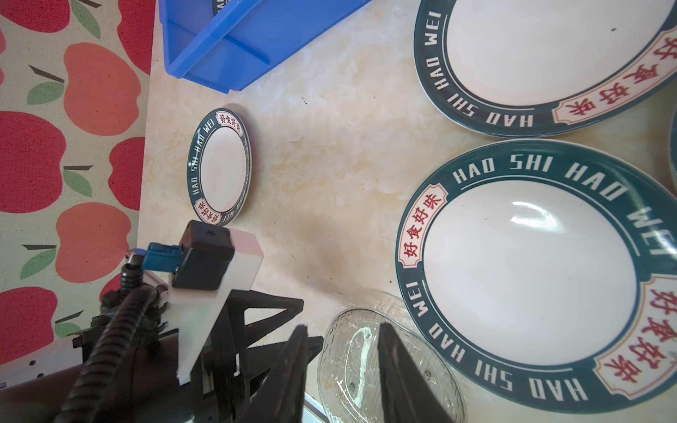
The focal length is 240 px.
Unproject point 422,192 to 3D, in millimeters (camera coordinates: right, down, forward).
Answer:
(71, -8, 210)

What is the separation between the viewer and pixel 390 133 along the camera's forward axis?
24.6cm

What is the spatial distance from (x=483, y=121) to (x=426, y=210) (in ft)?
0.265

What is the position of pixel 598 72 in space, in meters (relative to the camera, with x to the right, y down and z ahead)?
(0.174, -0.083, 0.161)

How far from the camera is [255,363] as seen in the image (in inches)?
6.52

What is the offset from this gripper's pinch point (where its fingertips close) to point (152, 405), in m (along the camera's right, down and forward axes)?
(-0.116, 0.066, 0.051)

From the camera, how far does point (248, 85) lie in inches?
14.57

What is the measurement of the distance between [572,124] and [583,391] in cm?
16.7

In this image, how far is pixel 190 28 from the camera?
0.332 metres

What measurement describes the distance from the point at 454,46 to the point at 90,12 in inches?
30.51

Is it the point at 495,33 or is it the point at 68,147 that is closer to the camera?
the point at 495,33

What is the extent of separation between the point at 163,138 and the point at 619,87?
0.694 meters

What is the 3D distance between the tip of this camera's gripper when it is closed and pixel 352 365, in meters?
0.209

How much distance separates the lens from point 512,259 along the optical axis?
188mm

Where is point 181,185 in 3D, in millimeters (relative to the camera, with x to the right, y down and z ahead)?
(-329, -33, 482)

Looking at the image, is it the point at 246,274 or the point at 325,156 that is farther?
the point at 325,156

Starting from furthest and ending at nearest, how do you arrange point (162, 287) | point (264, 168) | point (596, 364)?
point (264, 168) > point (596, 364) > point (162, 287)

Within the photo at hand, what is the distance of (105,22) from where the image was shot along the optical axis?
1.783 feet

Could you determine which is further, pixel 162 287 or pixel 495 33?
pixel 495 33

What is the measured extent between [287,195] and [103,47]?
0.621 meters

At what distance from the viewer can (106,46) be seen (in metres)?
0.550

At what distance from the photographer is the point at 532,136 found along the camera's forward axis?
17.2cm

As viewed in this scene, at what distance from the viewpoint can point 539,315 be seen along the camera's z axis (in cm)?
17.8

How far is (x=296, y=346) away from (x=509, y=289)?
18.7 cm

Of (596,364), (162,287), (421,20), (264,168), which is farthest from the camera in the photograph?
(264,168)

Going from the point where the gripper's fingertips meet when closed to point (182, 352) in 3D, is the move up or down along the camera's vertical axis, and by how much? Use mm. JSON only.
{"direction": "down", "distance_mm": 43}

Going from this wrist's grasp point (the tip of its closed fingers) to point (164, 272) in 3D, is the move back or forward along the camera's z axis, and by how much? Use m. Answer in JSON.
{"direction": "forward", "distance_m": 0.036}
